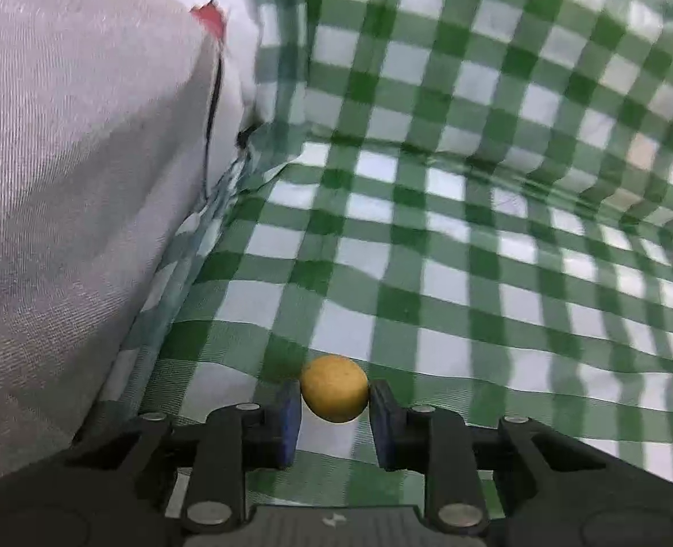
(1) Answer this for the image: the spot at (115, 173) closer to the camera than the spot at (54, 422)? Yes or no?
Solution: No
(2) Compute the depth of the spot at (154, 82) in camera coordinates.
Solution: 16.6 centimetres
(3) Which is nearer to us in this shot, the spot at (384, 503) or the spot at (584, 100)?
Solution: The spot at (384, 503)
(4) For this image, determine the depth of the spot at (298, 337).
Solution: 23.8 centimetres
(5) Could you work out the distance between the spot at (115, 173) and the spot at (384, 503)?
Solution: 19.9 centimetres
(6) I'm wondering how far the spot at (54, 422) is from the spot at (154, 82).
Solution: 15.0 centimetres
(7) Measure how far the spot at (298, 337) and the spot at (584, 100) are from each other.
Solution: 31.7 centimetres
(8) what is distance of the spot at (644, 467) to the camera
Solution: 21.9 centimetres
